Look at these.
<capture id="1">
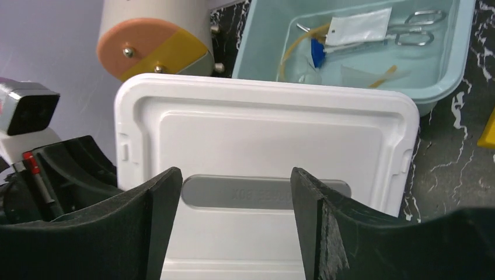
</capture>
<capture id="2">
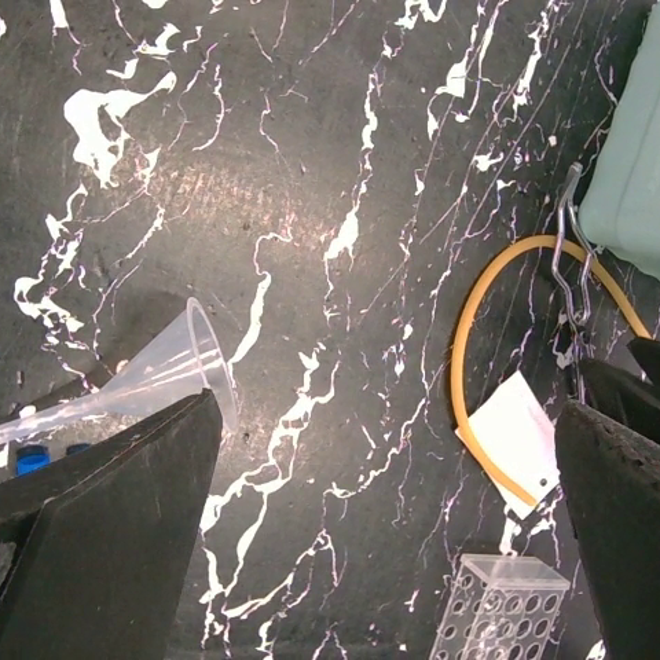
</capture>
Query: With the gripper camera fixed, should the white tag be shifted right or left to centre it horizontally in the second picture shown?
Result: left
